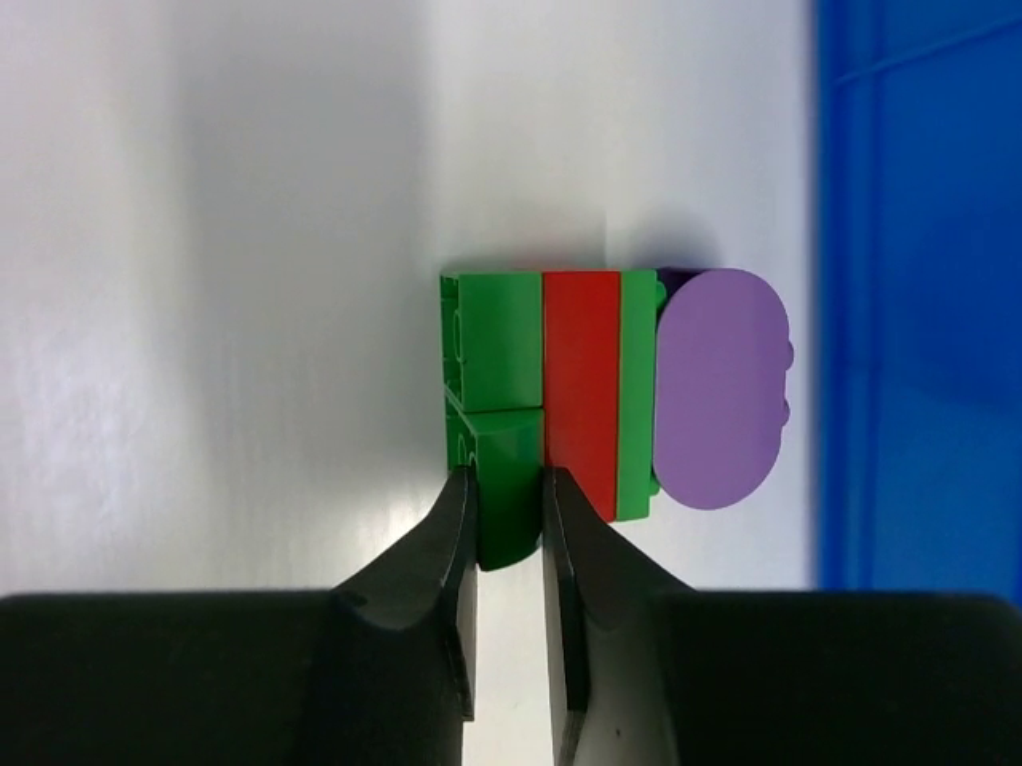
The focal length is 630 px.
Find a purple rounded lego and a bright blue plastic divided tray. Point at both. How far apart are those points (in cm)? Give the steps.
Purple rounded lego: at (725, 355), depth: about 15.8 cm
Bright blue plastic divided tray: at (920, 75), depth: about 15.2 cm
Offset across the image: about 8.2 cm
Depth offset = 15.8 - 15.2 = 0.6 cm
Total distance = sqrt(offset across the image^2 + depth offset^2) = sqrt(8.2^2 + 0.6^2) = 8.2 cm
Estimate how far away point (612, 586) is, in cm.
7.9
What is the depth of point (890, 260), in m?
0.171
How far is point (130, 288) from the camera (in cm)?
14.9
